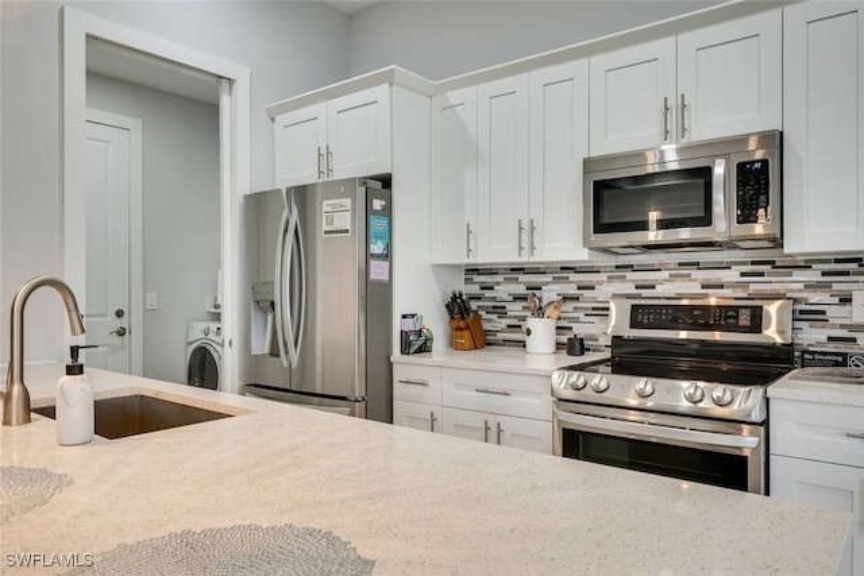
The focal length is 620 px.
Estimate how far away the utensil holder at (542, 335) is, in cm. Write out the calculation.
Endpoints: (540, 317), (540, 354)
Physical span: about 17.7 cm
Apparent span = 354 - 317 = 37 px
Depth = focal length * physical span / apparent span = 620 * 17.7 / 37 = 296.6 cm
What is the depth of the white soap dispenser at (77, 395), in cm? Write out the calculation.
Endpoints: (73, 344), (75, 445)
Physical span: about 21.0 cm
Apparent span = sqrt((75 - 73)^2 + (445 - 344)^2) = 101 px
Depth = focal length * physical span / apparent span = 620 * 21.0 / 101 = 128.9 cm
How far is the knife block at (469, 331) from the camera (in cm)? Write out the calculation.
Endpoints: (472, 311), (472, 350)
Physical span: about 20.2 cm
Apparent span = 350 - 311 = 39 px
Depth = focal length * physical span / apparent span = 620 * 20.2 / 39 = 321.1 cm
